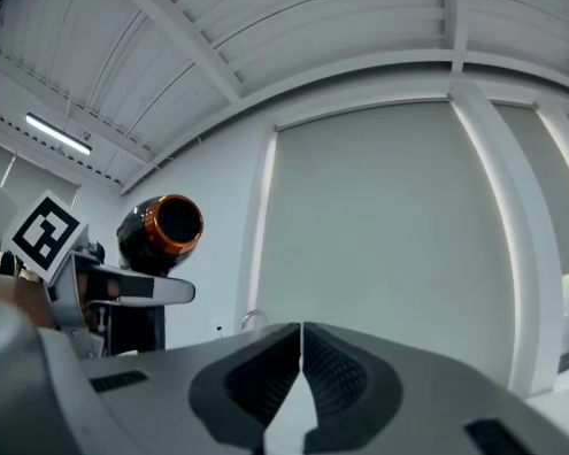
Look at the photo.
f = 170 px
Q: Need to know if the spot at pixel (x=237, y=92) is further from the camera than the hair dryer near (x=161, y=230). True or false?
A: True.
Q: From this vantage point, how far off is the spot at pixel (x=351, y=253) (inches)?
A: 33.6in.
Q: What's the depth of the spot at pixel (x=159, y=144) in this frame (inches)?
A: 76.4in.
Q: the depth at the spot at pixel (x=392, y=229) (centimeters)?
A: 79.0cm.
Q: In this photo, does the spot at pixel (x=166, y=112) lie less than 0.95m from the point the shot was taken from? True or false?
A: False.
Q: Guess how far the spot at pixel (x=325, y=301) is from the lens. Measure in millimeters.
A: 833mm.
